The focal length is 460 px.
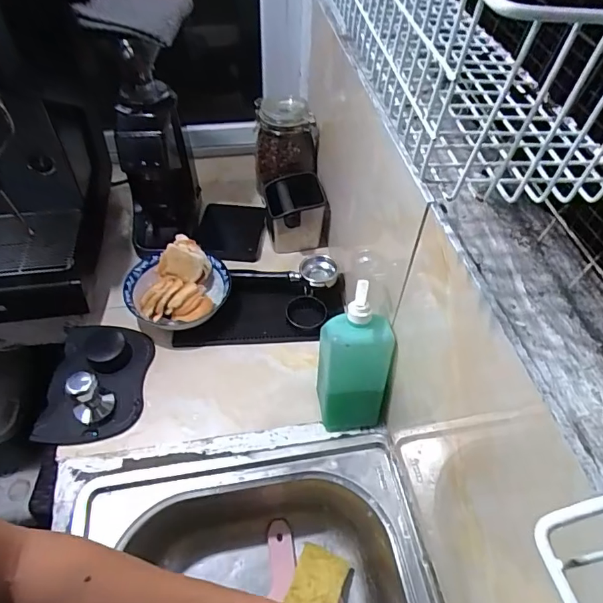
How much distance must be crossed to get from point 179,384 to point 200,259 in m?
0.215

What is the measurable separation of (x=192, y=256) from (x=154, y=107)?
0.888ft

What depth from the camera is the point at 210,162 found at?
1148mm

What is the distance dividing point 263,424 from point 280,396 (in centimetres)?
5.5

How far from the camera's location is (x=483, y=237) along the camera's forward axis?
418mm

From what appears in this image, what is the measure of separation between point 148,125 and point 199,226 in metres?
0.222

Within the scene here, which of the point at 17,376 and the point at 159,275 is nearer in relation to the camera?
the point at 159,275

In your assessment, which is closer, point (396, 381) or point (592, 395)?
point (592, 395)

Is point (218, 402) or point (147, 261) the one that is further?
point (147, 261)

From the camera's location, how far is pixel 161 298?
75.4 centimetres

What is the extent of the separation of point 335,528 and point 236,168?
0.822 meters

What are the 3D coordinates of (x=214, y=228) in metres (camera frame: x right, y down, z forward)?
(-0.184, -0.155, 0.969)

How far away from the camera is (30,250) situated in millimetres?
759

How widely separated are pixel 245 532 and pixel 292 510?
7.8 cm

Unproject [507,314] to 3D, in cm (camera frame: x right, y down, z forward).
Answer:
(16.2, 1.0, 36.3)

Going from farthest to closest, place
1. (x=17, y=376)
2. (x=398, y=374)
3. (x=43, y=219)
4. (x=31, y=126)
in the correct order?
1. (x=17, y=376)
2. (x=43, y=219)
3. (x=31, y=126)
4. (x=398, y=374)

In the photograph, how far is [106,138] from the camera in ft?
3.468

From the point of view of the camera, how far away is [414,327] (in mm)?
570

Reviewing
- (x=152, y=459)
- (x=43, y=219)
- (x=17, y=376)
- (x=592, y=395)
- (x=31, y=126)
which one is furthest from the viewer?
(x=17, y=376)

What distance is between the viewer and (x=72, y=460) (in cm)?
63.3

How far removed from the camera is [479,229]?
0.423 meters

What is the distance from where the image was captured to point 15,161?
75.3 cm

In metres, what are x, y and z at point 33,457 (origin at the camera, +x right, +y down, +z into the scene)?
(-0.585, 0.340, 1.003)
